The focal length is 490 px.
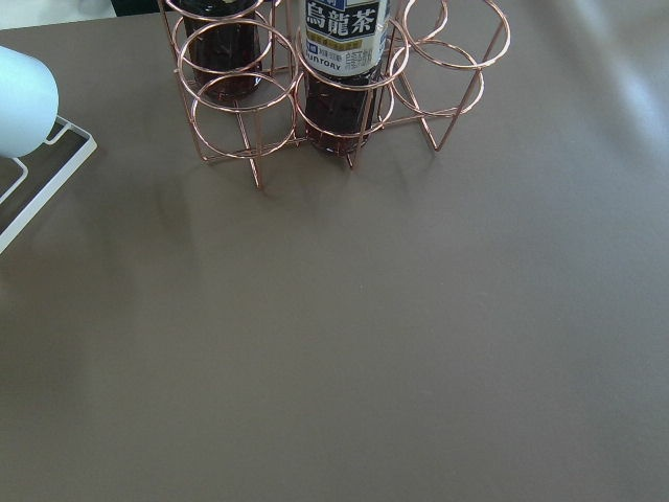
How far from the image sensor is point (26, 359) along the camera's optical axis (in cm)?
36.9

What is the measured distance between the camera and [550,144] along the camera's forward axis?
19.29 inches

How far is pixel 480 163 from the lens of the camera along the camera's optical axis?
47.4 centimetres

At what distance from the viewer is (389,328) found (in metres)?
0.404

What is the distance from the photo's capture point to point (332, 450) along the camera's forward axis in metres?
0.366

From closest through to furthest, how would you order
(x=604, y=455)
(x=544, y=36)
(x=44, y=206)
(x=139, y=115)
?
(x=604, y=455), (x=44, y=206), (x=139, y=115), (x=544, y=36)

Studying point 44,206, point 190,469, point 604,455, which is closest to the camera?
point 190,469

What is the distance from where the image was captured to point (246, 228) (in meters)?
0.426

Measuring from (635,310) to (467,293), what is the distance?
15.3 centimetres

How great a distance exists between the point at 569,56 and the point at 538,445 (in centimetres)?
41.2

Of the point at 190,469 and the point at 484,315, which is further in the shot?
the point at 484,315

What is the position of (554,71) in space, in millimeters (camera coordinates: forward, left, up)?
(528, -239, 198)

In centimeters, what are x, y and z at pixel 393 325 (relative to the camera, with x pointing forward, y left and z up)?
(40.6, -4.9, -6.0)

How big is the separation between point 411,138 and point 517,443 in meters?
0.288

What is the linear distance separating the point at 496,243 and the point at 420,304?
0.095m

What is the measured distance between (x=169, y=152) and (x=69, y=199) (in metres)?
0.094

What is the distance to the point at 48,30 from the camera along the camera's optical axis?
0.485m

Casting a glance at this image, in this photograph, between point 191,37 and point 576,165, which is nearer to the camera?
point 191,37

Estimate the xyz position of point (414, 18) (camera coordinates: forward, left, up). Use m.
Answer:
(0.537, -0.088, 0.260)

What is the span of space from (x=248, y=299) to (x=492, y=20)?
16.38 inches

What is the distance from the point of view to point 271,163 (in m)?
0.452

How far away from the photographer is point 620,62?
54.2cm

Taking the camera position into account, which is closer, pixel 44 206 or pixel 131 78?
pixel 44 206
